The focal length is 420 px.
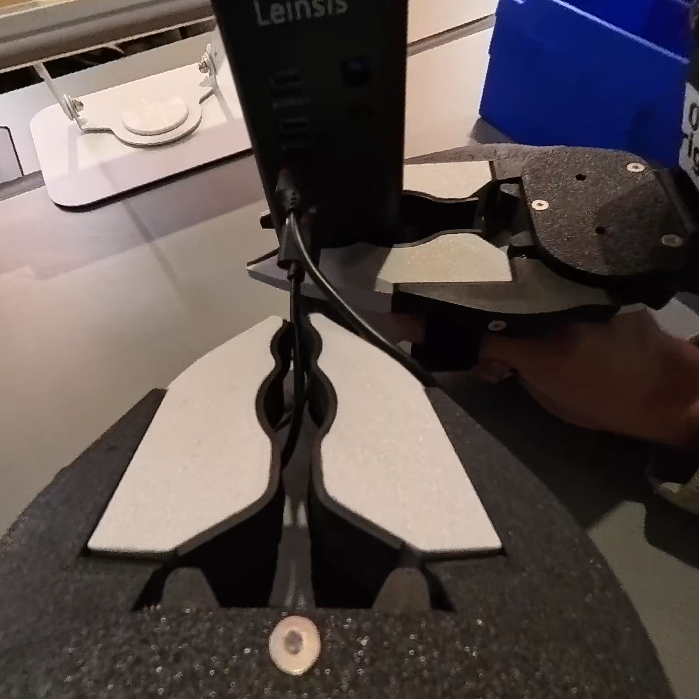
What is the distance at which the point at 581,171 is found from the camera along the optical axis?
17.9 cm

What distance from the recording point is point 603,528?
0.745 feet

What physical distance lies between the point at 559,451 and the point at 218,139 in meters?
0.36

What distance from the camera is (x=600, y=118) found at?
12.36 inches

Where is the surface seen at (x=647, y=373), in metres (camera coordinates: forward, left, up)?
(0.196, -0.123, -0.010)

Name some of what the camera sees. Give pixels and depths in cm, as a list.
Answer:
- black USB hub (317,79): 12.0 cm
- blue bin (587,57): 29.9 cm

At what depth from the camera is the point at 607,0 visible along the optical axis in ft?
1.30

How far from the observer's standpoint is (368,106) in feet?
0.42

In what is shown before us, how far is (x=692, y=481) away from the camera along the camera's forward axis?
8.03 inches

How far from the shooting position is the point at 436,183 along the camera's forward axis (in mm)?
186

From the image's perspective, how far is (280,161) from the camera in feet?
0.46

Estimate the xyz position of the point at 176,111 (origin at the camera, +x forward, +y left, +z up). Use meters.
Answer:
(0.379, 0.167, 0.224)

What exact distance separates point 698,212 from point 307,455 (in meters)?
0.19
